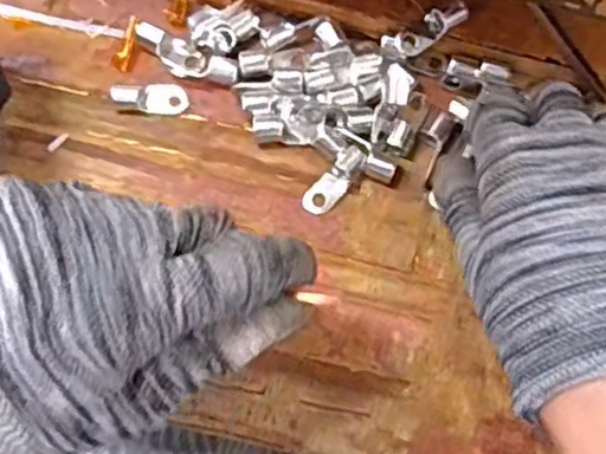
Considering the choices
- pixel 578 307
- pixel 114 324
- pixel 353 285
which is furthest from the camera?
pixel 353 285

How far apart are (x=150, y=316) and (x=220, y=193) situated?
13.5 centimetres

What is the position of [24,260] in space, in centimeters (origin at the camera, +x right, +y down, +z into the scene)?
(-7.3, 0.9, 19.8)

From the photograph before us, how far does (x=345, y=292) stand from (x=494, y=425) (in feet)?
0.26

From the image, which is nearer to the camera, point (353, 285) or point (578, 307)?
point (578, 307)

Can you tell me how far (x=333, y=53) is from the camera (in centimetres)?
32.5

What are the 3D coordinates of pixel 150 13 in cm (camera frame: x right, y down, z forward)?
(-6.8, -9.6, 33.6)

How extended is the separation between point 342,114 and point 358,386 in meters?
0.11

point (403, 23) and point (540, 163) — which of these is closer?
point (540, 163)

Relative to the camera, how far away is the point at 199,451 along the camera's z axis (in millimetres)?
434

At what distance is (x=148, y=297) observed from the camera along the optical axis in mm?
191

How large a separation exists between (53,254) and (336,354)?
0.469 feet

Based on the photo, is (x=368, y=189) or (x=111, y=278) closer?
(x=111, y=278)

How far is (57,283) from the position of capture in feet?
0.63

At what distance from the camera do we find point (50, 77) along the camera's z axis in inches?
13.17

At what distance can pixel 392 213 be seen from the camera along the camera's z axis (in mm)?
318

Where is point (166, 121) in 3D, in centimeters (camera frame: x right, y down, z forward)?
(-6.0, -4.7, 33.0)

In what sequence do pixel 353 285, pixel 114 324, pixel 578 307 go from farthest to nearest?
pixel 353 285 → pixel 578 307 → pixel 114 324

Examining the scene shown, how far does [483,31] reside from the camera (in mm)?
322

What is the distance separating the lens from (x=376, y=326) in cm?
30.6

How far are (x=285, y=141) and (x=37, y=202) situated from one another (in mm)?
136

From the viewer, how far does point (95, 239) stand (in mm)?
201

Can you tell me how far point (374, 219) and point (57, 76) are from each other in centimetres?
15.5
